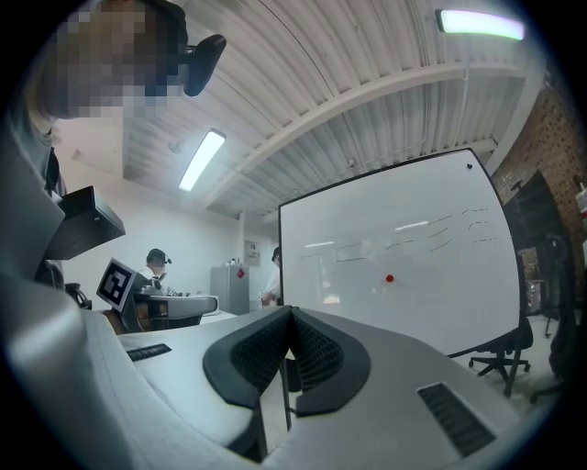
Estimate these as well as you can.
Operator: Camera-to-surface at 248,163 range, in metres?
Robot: Approximately 2.06 m.
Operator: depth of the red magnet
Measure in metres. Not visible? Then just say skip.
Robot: Close to 0.58 m.
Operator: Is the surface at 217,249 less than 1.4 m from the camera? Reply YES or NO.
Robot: NO
